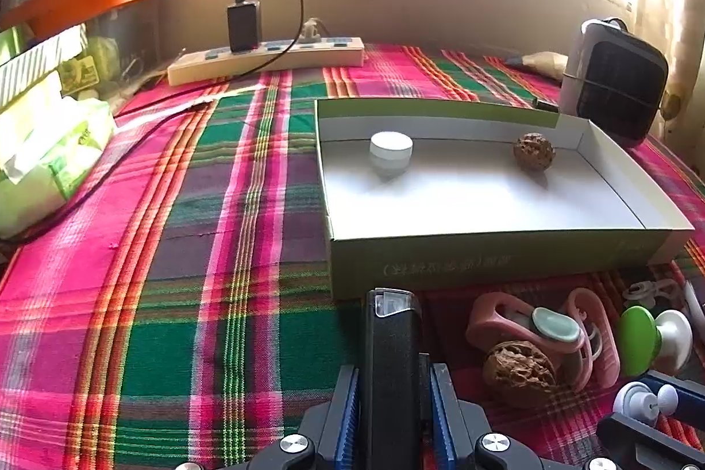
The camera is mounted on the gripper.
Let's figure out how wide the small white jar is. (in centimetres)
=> About 2.5 cm
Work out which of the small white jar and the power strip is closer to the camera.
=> The small white jar
